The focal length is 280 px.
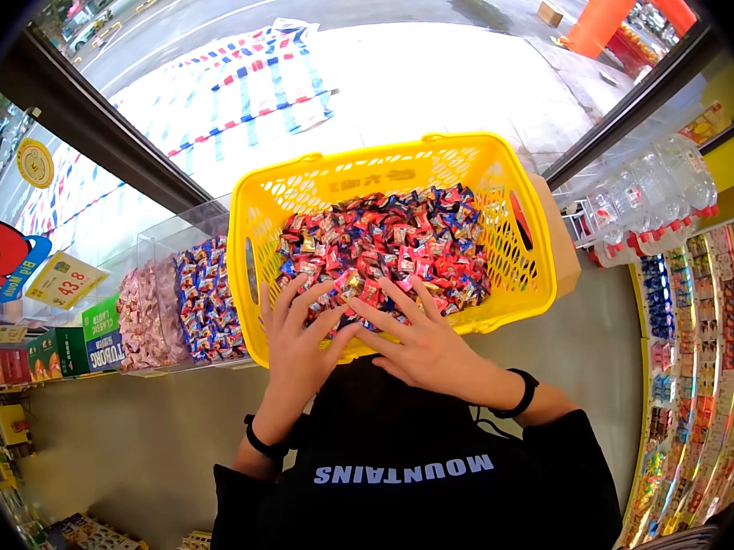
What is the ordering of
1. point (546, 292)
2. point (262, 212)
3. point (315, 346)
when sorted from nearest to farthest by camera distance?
point (315, 346) → point (546, 292) → point (262, 212)

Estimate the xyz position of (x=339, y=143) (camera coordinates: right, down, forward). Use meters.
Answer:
(-0.188, -0.899, 1.762)

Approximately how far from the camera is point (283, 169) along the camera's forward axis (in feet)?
1.339

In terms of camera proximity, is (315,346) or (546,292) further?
(546,292)

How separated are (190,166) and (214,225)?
1.914 meters

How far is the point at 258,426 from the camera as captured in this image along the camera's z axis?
0.311 m

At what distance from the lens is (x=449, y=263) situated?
539mm

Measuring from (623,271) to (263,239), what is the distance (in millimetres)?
2762

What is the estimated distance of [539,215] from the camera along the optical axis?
374 mm

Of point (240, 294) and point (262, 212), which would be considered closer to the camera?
point (240, 294)

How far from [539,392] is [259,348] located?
39.9 centimetres

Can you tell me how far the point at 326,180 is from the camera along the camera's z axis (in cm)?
46.0

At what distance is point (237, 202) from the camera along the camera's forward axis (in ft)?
1.311

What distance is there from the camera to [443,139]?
15.87 inches

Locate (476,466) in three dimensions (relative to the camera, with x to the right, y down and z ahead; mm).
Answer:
(103, 177, 203)

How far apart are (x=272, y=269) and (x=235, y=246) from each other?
0.374 ft

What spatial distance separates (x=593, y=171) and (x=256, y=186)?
6.243 feet

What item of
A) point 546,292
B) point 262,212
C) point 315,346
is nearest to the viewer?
point 315,346

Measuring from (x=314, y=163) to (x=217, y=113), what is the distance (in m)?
2.286

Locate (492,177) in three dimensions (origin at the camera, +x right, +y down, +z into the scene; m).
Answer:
(0.231, -0.182, 0.462)

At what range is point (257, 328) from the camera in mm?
374

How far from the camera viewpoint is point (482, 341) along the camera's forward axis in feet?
6.558
